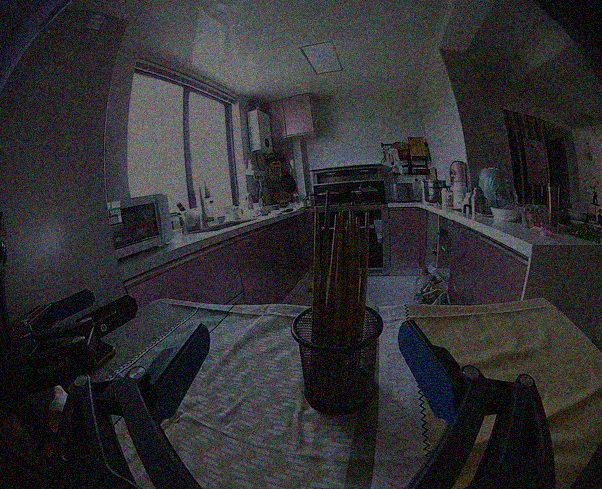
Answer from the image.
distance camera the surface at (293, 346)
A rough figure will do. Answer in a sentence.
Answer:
The camera sees the surface at (293, 346) at a depth of 33 cm.
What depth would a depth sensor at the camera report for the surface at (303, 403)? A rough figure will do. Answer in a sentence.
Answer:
The z-distance from the camera to the surface at (303, 403) is 21 cm.
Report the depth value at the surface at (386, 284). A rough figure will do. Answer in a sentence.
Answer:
The camera depth at the surface at (386, 284) is 220 cm.
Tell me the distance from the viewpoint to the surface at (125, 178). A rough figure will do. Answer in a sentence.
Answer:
The depth of the surface at (125, 178) is 109 cm.
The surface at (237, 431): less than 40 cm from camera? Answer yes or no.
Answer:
yes
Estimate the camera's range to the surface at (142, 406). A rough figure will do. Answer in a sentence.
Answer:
In this image, the depth of the surface at (142, 406) is roughly 4 cm.
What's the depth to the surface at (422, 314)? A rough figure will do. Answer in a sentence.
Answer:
The range from the camera to the surface at (422, 314) is 35 cm.
